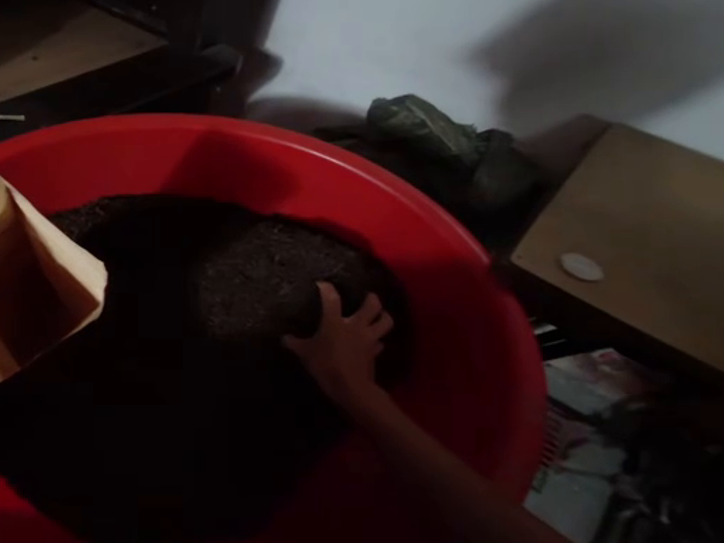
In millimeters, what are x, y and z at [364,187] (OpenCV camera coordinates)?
(1, -133, 584)

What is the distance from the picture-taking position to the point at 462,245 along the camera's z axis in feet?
1.813

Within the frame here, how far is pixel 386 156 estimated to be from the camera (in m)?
1.026

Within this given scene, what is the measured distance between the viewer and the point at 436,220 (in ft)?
1.850

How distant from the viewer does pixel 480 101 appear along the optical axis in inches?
38.26

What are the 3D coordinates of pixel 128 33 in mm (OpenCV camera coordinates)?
(-358, -538, 647)

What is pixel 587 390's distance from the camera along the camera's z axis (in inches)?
58.58

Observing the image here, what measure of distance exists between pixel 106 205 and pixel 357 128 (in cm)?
68.2

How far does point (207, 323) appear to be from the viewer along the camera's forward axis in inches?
21.21

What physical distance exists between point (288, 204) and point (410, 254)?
180mm

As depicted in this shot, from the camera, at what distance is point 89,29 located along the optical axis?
618 mm

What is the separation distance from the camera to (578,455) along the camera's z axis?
1.392 meters

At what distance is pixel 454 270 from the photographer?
21.61 inches

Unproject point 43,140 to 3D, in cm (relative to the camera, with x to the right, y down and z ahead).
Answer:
(-30.3, -18.0, 36.5)
